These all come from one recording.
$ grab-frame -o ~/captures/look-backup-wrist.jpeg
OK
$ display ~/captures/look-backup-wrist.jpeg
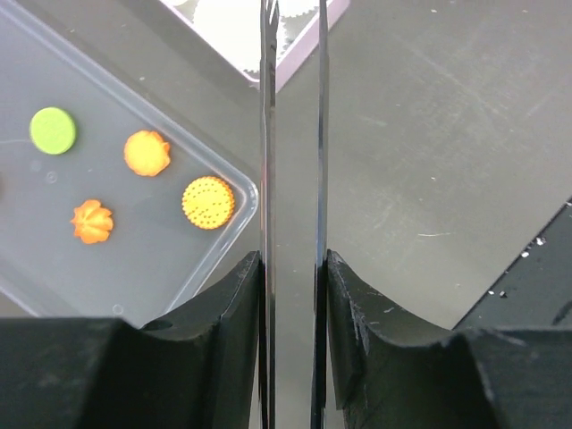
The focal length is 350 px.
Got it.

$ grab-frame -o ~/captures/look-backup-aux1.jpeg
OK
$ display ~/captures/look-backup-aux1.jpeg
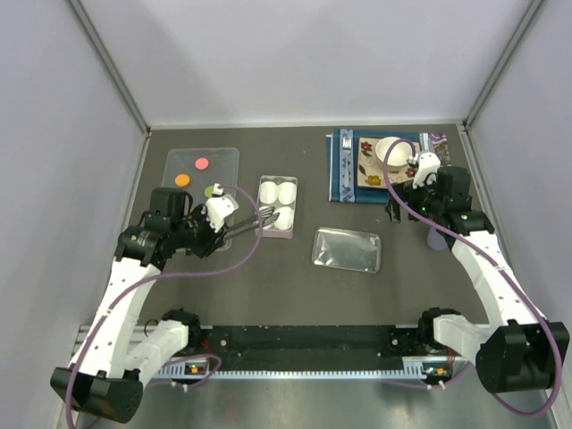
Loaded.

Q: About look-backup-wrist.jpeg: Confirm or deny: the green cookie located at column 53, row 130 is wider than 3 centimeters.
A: yes
